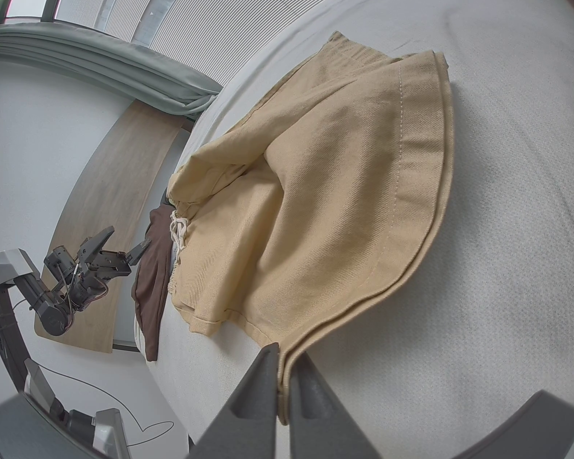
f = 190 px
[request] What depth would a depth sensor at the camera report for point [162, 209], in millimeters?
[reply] 495 mm
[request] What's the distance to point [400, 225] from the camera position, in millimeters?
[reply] 81 mm
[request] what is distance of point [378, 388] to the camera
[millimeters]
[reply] 70 mm
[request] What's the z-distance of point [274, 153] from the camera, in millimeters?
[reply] 128 mm
